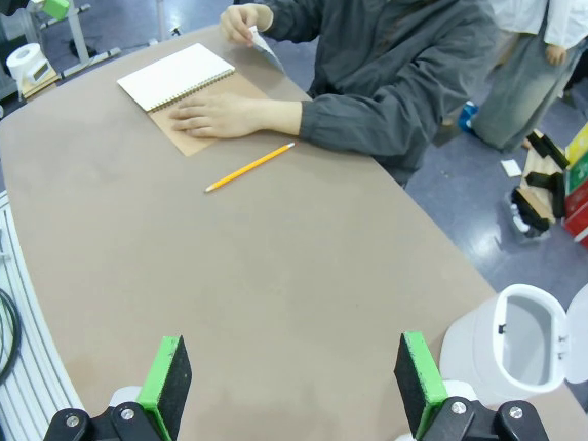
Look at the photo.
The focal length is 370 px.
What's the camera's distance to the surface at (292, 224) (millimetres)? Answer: Around 559 millimetres
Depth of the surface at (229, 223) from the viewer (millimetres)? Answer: Around 548 millimetres
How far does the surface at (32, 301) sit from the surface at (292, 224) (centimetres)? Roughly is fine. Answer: Around 52 centimetres
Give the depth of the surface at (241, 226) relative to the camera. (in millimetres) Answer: Around 548 millimetres
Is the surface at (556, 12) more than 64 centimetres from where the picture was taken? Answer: Yes
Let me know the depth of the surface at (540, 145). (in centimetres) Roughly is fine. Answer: Around 210 centimetres
